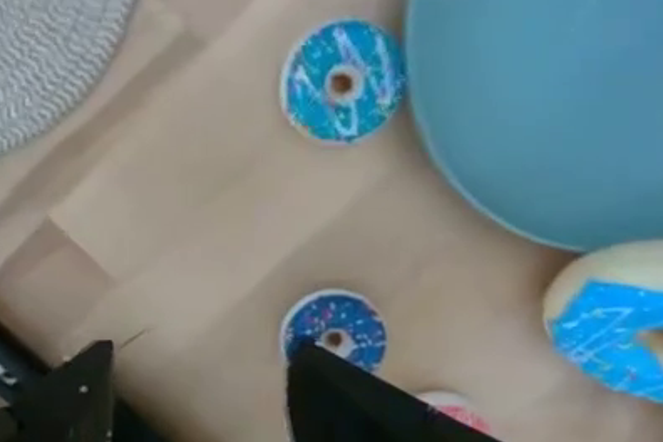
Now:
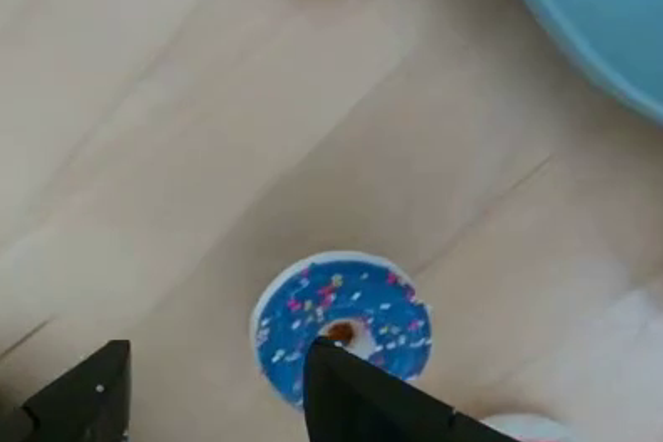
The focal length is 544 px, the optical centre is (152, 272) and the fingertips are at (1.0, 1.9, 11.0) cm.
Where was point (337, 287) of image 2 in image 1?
[332, 310]
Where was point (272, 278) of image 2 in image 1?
[294, 303]
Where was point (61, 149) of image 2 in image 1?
[167, 222]
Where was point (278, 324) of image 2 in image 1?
[298, 331]
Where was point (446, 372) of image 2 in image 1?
[396, 362]
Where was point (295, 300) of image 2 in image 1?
[308, 317]
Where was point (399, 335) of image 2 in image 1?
[367, 339]
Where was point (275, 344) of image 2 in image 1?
[296, 343]
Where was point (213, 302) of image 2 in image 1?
[256, 317]
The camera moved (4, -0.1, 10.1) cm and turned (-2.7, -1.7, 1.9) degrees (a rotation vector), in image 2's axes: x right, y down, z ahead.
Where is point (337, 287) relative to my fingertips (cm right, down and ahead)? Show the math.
In image 1: (332, 310)
Lens distortion: small, but the shift is too small to rely on once the turn is undone
Estimated depth ≈ 14.6 cm
Right of the camera = (x - centre x) * depth / focal length = (337 - 152) * 14.6 / 544 = 5.0 cm
Down from the camera = (y - centre y) * depth / focal length = (287 - 272) * 14.6 / 544 = 0.4 cm
From the fingertips = (right, down, depth) - fingertips = (5.0, 0.4, 14.6) - (1.0, 1.9, 11.0) = (4.0, -1.5, 3.6) cm
Between the fingers? no
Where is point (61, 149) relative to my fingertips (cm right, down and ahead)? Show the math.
In image 1: (167, 222)
Lens distortion: small
Without the rotation = (167, 222) rotated by (2.7, 1.7, -1.9) degrees = (181, 195)
Disparity in x = 181 - 61 = 120 px
Pixels from centre = 181 - 152 = 29 px
Depth = (focal length * move right - pixels from centre * move ahead) / disparity = (544 * 4 - 29 * 10.1) / 120 = (2176 - 292.9) / 120 = 1883.1 / 120 = 15.7 cm
Right of the camera = (x - centre x) * depth / focal length = (61 - 152) * 15.7 / 544 = -2.6 cm
Down from the camera = (y - centre y) * depth / focal length = (149 - 272) * 15.7 / 544 = -3.5 cm
From the fingertips = (right, down, depth) - fingertips = (-2.6, -3.5, 15.7) - (1.0, 1.9, 11.0) = (-3.6, -5.4, 4.7) cm
Between the fingers? no
